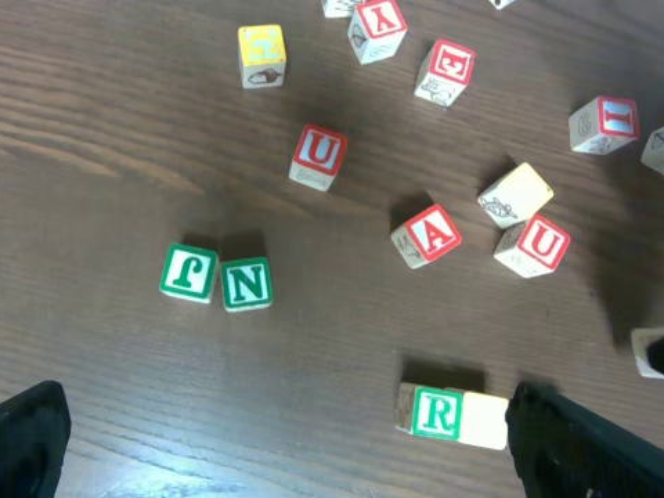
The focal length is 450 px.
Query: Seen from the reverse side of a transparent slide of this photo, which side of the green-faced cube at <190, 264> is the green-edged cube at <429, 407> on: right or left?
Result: left
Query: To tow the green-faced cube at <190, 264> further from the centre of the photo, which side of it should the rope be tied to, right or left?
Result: left
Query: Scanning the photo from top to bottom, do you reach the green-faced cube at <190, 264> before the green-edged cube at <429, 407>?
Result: yes
